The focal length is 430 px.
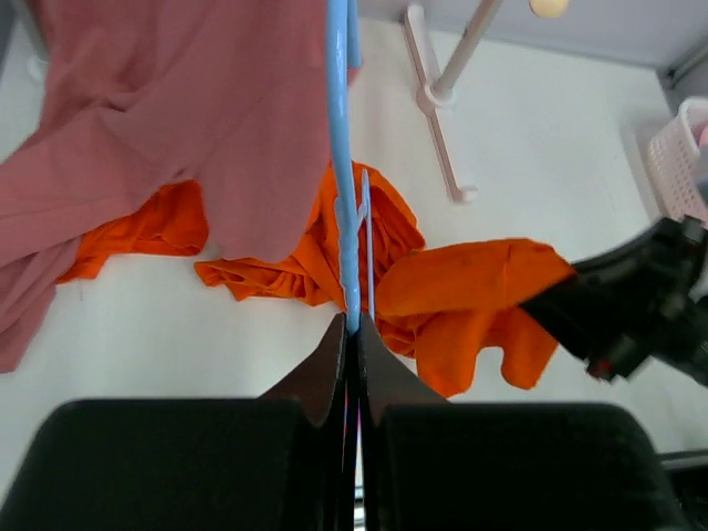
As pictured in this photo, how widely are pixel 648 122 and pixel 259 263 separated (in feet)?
2.60

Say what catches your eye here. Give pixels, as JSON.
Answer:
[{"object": "blue hanger", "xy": [336, 167]}]

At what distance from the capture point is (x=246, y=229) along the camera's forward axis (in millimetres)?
386

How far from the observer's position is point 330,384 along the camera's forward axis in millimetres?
86

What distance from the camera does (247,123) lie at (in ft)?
0.98

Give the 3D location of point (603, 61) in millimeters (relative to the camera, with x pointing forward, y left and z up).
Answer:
(849, -488, 412)

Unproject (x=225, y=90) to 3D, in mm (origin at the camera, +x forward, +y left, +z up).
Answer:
(286, 88, 119)

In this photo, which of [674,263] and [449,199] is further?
[449,199]

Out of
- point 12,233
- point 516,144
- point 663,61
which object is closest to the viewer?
point 12,233

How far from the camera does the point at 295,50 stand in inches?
9.04

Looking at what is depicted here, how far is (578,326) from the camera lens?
0.31 m

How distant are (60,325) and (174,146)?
9.53 inches

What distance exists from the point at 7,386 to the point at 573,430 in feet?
1.76

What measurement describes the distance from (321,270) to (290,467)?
459 mm

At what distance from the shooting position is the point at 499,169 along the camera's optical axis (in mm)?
677

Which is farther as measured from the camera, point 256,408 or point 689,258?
point 689,258

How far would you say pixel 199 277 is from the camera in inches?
19.25

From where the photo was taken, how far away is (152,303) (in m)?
0.48
